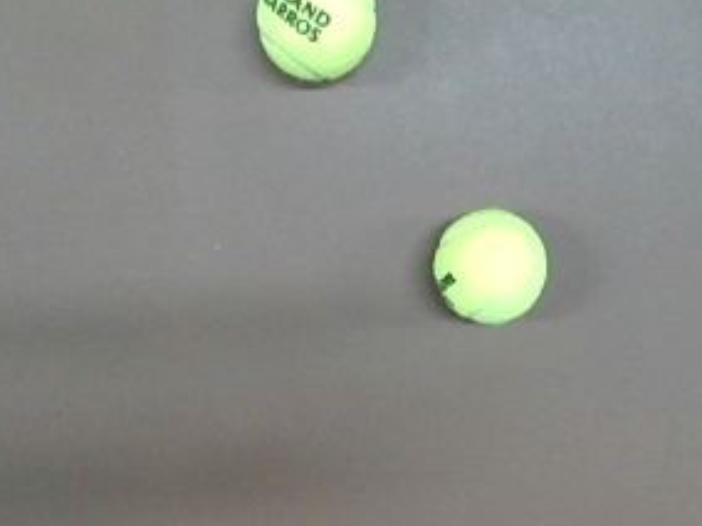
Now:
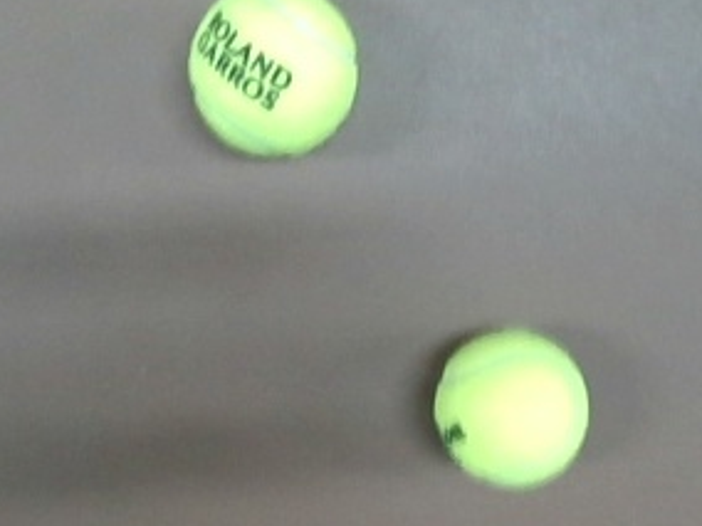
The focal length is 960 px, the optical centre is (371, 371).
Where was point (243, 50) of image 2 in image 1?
[296, 0]
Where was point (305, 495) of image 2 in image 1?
[337, 342]
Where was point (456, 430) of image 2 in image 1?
[448, 277]
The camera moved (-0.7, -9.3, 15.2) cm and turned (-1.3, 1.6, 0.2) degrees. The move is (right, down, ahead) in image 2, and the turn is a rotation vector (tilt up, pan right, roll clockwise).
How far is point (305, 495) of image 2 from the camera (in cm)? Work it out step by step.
Match in image 1: (337, 342)
Lens distortion: small
Corrected for the turn = (337, 342) rotated by (1.3, -1.6, -0.2) degrees = (310, 320)
Shift in y = 320 - 495 = -175 px
Pixels from centre = 320 - 371 = -51 px
Depth = (focal length * move down - pixels from centre * move ahead) / shift = (960 * (-9.3) - (-51) * 15.2) / (-175) = (-8928 - (-775.2)) / (-175) = -8152.8 / (-175) = 46.6 cm
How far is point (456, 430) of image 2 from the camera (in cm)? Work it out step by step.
Match in image 1: (448, 277)
Lens distortion: small
Corrected for the turn = (448, 277) rotated by (1.3, -1.6, -0.2) degrees = (421, 255)
Shift in y = 255 - 430 = -175 px
Pixels from centre = 255 - 371 = -116 px
Depth = (focal length * move down - pixels from centre * move ahead) / shift = (960 * (-9.3) - (-116) * 15.2) / (-175) = (-8928 - (-1763.2)) / (-175) = -7164.8 / (-175) = 40.9 cm
